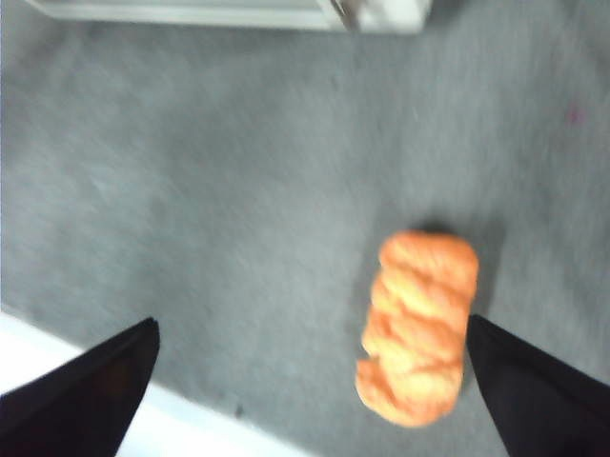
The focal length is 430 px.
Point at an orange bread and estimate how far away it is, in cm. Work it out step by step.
Location: (418, 327)
Edges: (401, 425), (431, 233)
Span in pixels = √((431 - 401)² + (425 - 233)²) = 194 px
True span ≈ 10.7 cm
Depth = focal length · true span / span in pixels = 430 · 10.7 / 194 = 23.7 cm
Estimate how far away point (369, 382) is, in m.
0.241
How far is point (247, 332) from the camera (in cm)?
31.6
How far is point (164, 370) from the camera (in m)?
0.339
